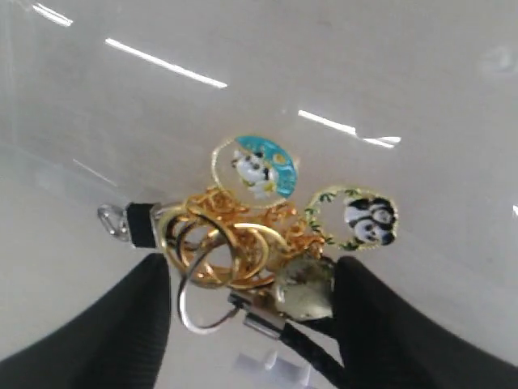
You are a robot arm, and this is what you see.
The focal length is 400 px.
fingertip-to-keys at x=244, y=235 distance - 1.5 cm
